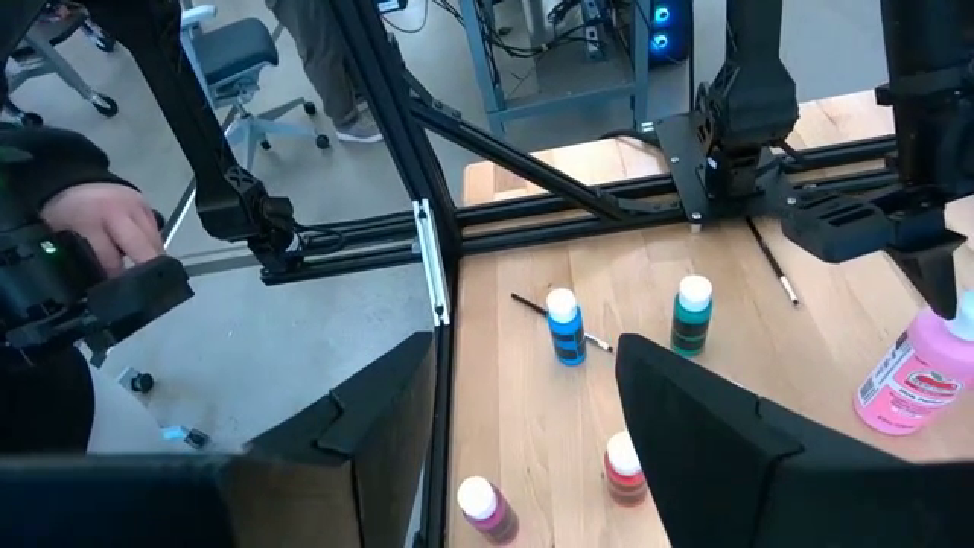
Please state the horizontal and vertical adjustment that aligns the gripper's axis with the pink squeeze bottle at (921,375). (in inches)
Go 11.7 in right and 5.3 in down.
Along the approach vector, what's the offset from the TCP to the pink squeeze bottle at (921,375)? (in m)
0.203 m ahead.
